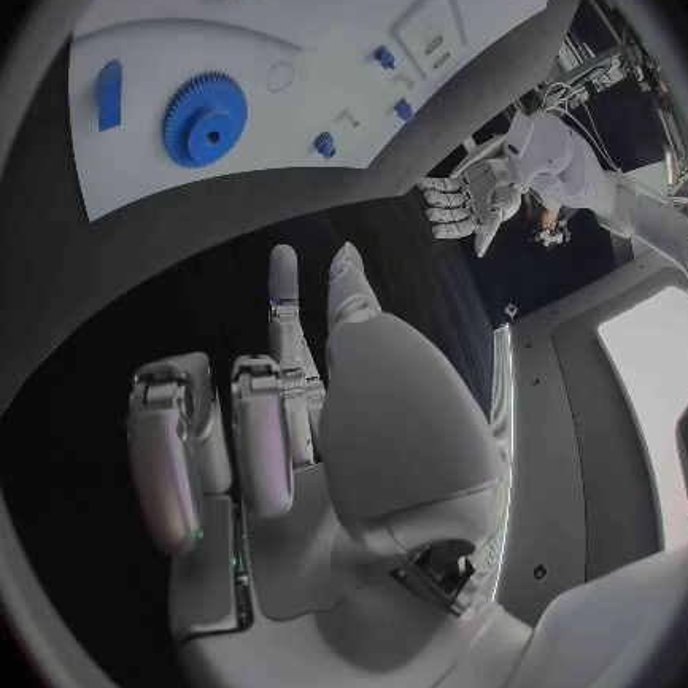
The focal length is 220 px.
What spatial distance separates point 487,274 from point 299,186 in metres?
2.81

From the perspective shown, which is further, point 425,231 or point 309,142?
point 425,231

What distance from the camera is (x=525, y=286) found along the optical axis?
6.957 ft

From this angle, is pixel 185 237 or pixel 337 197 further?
pixel 337 197

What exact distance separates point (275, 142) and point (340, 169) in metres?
0.17

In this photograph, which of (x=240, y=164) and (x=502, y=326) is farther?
(x=502, y=326)

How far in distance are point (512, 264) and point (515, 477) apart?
2.04 meters

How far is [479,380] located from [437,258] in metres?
0.90

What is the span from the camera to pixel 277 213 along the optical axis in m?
0.30

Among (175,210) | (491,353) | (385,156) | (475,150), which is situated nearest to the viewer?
(175,210)

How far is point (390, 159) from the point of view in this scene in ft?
1.24

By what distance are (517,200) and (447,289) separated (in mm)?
1436

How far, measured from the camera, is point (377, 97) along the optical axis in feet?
0.60

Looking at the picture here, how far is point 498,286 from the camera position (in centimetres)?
229.5

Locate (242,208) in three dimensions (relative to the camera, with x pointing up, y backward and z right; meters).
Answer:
(0.135, -0.231, -0.129)

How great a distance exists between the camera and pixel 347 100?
16.9 cm

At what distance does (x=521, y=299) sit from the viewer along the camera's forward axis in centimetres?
220.8

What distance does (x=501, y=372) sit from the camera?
1962 millimetres

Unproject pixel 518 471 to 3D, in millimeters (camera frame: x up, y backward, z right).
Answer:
(-760, -1140, 1265)

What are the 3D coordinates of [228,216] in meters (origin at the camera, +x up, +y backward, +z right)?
(0.124, -0.223, -0.144)

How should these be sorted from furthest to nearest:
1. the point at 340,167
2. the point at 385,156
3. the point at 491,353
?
the point at 491,353
the point at 385,156
the point at 340,167

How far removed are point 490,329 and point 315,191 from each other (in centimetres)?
281.8

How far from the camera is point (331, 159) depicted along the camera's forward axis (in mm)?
257
